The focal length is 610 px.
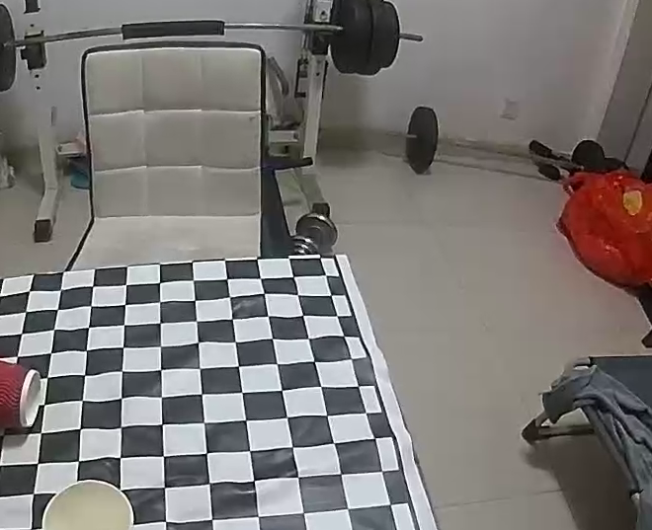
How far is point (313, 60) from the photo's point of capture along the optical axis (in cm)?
221.6

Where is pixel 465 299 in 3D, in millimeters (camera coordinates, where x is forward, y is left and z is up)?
(2037, -470, -102)

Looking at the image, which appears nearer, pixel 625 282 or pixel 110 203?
pixel 110 203

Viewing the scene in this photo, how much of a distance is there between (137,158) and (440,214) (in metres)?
1.412

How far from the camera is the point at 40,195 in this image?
2257mm

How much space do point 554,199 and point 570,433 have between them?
1.459 metres

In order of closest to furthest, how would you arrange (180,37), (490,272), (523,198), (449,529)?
1. (449,529)
2. (180,37)
3. (490,272)
4. (523,198)

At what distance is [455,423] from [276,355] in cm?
103.0

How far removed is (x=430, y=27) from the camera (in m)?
2.504

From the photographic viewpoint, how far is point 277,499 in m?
0.556

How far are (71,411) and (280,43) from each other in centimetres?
204.8

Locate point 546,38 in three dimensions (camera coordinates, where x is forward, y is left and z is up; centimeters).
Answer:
(262.8, -104.2, 111.2)

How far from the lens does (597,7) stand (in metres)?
2.544

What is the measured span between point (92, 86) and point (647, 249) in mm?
1911

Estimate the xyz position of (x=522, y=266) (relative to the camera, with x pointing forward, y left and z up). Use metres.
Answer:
(2.261, -0.743, 0.021)

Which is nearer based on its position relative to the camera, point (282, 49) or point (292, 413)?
point (292, 413)

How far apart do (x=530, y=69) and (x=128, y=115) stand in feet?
6.854

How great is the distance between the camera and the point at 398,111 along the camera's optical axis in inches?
107.84

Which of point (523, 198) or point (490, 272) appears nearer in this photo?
point (490, 272)

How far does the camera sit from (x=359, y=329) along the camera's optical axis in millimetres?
762

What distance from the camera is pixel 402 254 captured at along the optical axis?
2186 millimetres

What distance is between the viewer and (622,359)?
4.913 feet

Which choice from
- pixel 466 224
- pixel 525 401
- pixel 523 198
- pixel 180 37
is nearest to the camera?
pixel 525 401
